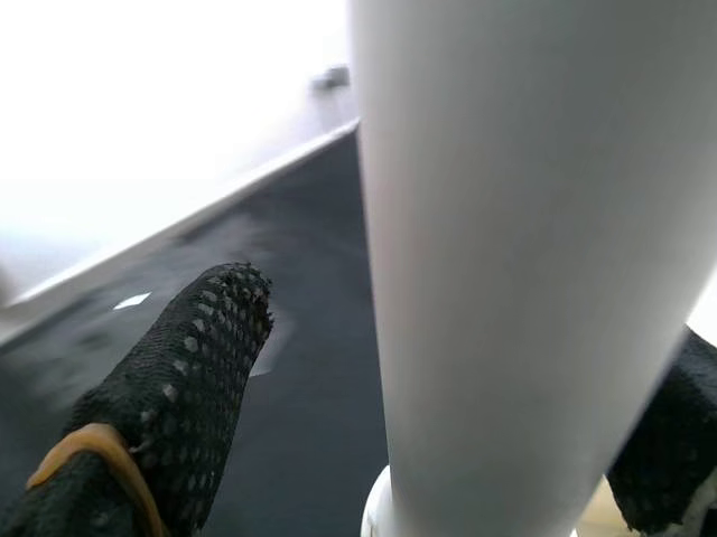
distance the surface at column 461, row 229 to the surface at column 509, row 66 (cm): 1.3
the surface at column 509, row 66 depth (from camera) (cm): 3.2
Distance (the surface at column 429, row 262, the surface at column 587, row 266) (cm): 1.3
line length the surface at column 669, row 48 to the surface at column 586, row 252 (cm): 1.5
